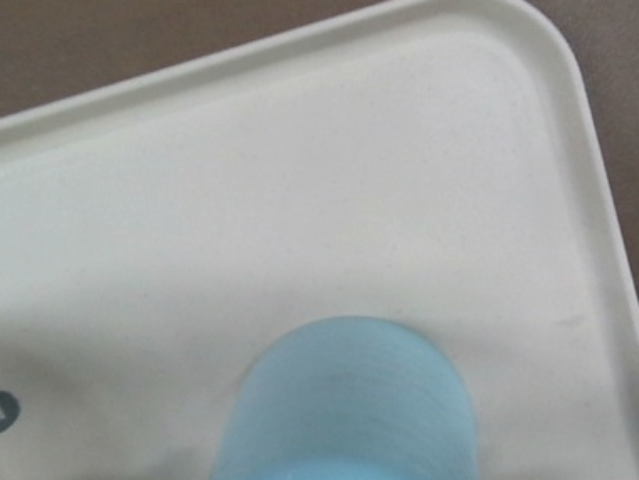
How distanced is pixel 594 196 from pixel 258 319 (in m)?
0.11

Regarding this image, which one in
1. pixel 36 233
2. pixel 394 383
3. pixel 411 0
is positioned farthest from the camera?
pixel 36 233

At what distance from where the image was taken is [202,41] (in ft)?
0.64

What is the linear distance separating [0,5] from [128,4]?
0.04 meters

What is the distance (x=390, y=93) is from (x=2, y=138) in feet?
0.37

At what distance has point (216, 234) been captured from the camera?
0.645 ft

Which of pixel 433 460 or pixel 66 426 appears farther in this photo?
pixel 66 426

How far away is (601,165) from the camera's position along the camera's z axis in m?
0.18

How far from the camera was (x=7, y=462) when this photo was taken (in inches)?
8.19

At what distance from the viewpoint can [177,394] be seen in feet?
0.66

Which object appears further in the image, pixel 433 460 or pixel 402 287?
pixel 402 287

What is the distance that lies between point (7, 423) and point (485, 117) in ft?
0.56

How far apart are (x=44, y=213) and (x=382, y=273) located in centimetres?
10.1

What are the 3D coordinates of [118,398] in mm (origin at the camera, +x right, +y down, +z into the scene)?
(-60, 48, 204)

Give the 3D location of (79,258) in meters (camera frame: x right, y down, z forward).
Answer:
(-0.070, 0.006, 0.201)

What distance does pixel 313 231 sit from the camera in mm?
194

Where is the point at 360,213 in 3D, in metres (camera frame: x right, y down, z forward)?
(0.012, -0.008, 0.192)

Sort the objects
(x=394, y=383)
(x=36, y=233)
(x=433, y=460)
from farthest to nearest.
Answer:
(x=36, y=233) > (x=394, y=383) > (x=433, y=460)

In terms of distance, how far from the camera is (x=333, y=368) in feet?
0.54

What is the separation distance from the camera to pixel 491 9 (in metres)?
0.18

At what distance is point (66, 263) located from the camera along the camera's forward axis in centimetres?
20.2

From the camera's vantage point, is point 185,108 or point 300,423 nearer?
point 300,423

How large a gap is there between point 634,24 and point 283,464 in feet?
0.51
